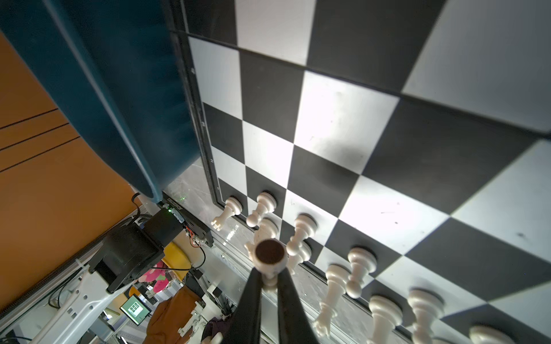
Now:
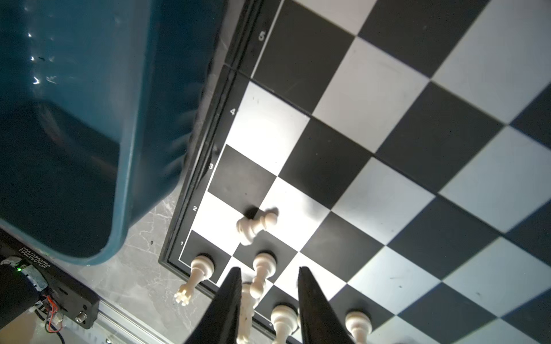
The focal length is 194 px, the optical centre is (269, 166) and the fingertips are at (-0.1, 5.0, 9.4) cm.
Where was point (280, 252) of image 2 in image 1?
[276, 191]
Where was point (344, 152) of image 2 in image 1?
[278, 77]
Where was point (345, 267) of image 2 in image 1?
[331, 202]
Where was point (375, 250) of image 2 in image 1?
[352, 182]
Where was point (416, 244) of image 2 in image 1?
[397, 167]
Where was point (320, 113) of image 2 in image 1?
[243, 42]
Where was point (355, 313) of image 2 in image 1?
[357, 249]
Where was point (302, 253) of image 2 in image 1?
[290, 190]
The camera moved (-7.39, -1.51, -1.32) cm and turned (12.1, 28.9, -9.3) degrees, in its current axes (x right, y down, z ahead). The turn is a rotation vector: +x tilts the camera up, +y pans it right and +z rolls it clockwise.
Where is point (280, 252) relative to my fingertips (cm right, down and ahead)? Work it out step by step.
In image 1: (276, 191)
Lens distortion: small
Corrected for the turn = (276, 191) rotated by (-12.1, -28.9, 9.3) degrees = (159, 233)
Shift in x = 159 − 280 = -121 px
Pixels from centre = 159 − 269 = -110 px
Depth = (focal length × move right − pixels from centre × move ahead) ÷ shift = (194 × (-7.39) − (-110) × (-1.32)) ÷ (-121) = (-1433.66 − 145.2) ÷ (-121) = -1578.86 ÷ (-121) = 13.0 cm
Right of the camera ≈ 0.8 cm
Down from the camera ≈ 5.5 cm
Offset = (right, down, depth) − fingertips = (0.8, 5.5, 13.0) − (-0.1, 5.0, 9.4) = (0.9, 0.5, 3.6) cm
Is that point where the fingertips would close? no
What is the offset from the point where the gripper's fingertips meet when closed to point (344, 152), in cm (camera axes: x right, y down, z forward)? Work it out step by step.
In image 1: (278, 77)
Lens distortion: small
Corrected for the turn = (278, 77) rotated by (-12.1, -28.9, 9.3) degrees = (189, 112)
Shift in x = 189 − 344 = -155 px
Pixels from centre = 189 − 269 = -80 px
Depth = (focal length × move right − pixels from centre × move ahead) ÷ shift = (194 × (-7.39) − (-80) × (-1.32)) ÷ (-155) = (-1433.66 − 105.6) ÷ (-155) = -1539.26 ÷ (-155) = 9.9 cm
Right of the camera = (x − centre x) × depth ÷ focal length = (344 − 269) × 9.9 ÷ 194 = 3.8 cm
Down from the camera = (y − centre y) × depth ÷ focal length = (152 − 166) × 9.9 ÷ 194 = -0.7 cm
Offset = (right, down, depth) − fingertips = (3.8, -0.7, 9.9) − (-0.1, 5.0, 9.4) = (3.9, -5.7, 0.5) cm
Is that point where the fingertips would close? no
